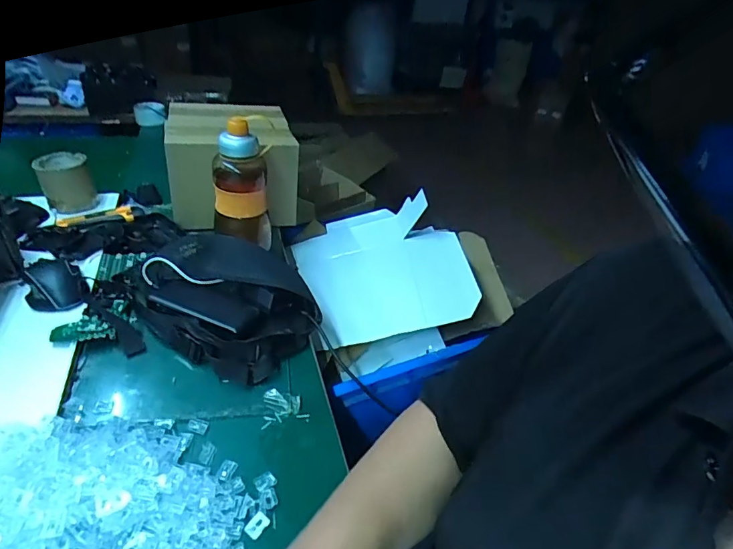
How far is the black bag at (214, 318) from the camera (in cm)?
66.9
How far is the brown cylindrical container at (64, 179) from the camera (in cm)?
81.8
